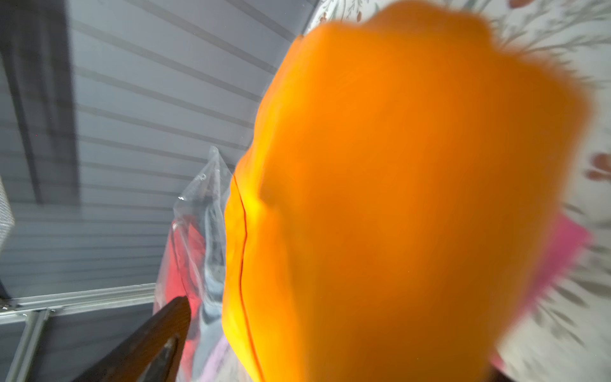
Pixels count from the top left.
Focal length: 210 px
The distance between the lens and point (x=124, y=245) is 23 in.
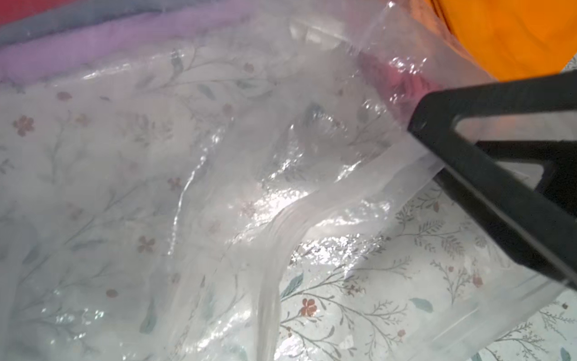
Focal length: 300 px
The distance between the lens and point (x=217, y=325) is 9 in.
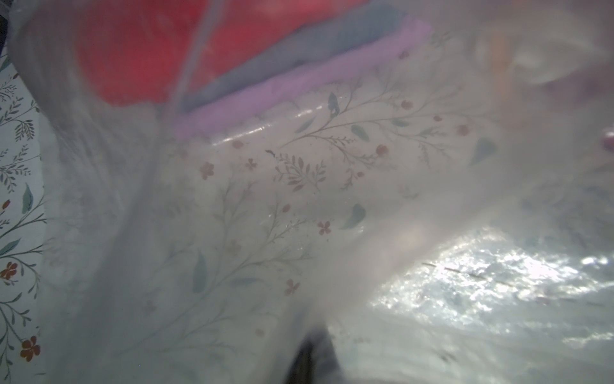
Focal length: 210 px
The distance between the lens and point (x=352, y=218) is 8 in.
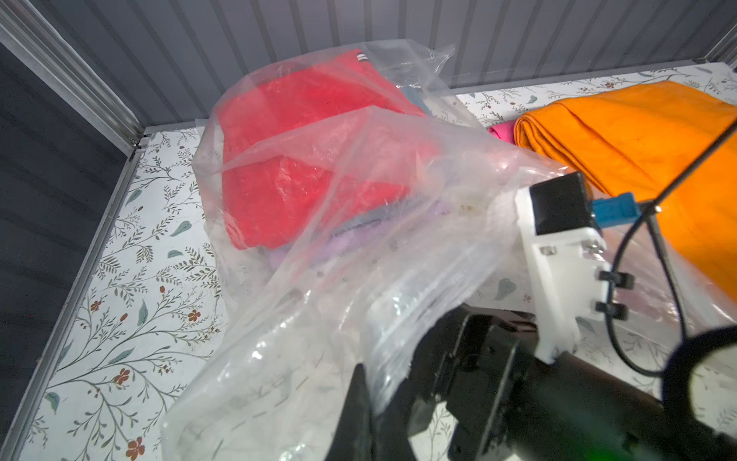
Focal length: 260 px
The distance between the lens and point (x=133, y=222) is 16 in.
